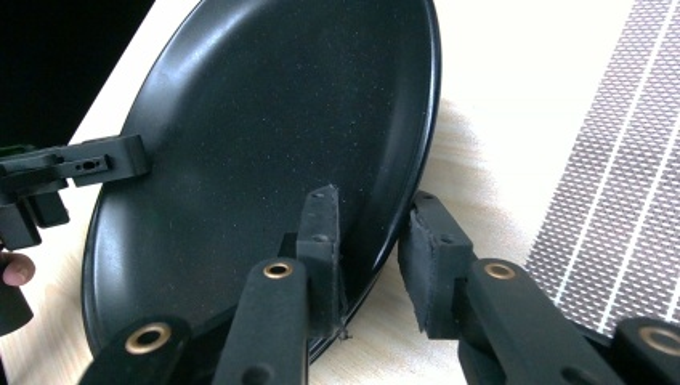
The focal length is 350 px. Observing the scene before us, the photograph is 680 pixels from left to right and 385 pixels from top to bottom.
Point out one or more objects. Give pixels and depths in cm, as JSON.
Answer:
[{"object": "plate", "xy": [265, 145], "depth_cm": 18.2}]

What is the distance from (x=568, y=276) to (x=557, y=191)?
30mm

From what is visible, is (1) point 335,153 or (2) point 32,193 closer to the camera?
(1) point 335,153

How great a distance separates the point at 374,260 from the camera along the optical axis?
8.9cm

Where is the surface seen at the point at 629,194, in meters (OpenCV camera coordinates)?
(0.096, 0.001, 0.114)

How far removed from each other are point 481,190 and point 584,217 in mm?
36

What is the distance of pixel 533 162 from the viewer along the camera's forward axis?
134 millimetres

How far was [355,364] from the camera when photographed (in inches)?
5.54

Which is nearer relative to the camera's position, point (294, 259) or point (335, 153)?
point (294, 259)

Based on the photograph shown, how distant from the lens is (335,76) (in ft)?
0.519

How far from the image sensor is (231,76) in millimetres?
208

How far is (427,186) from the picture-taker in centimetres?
15.4

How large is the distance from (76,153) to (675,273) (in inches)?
10.45

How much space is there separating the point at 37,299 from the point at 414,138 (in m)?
0.378

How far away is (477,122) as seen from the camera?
0.152 metres

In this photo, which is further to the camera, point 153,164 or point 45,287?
point 45,287

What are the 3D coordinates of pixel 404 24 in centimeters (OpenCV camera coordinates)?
(2.0, -5.1, 10.5)

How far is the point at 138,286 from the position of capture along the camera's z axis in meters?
0.193
